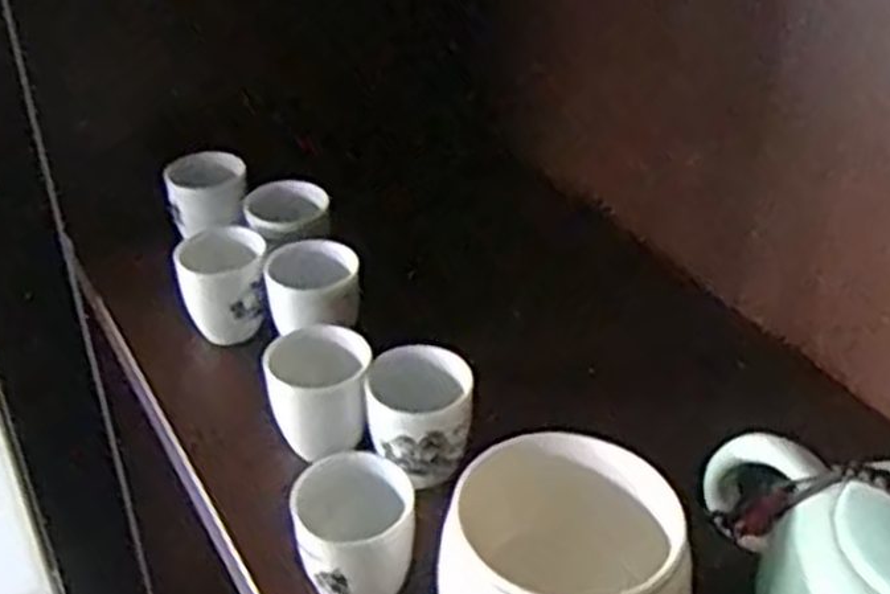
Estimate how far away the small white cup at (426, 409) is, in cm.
36.0
